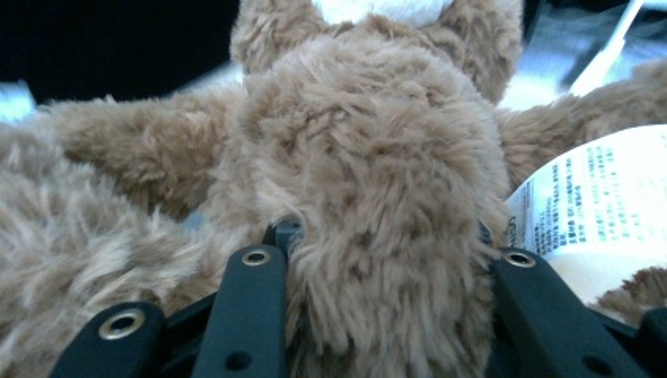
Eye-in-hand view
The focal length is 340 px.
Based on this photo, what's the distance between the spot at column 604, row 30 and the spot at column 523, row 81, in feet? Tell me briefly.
Around 1.6 feet.
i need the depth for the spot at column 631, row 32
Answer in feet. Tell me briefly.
Roughly 4.8 feet.
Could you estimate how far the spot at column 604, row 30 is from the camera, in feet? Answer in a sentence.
It's 5.0 feet away.
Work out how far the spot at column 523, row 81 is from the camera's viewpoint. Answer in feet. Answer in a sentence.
That's 4.8 feet.
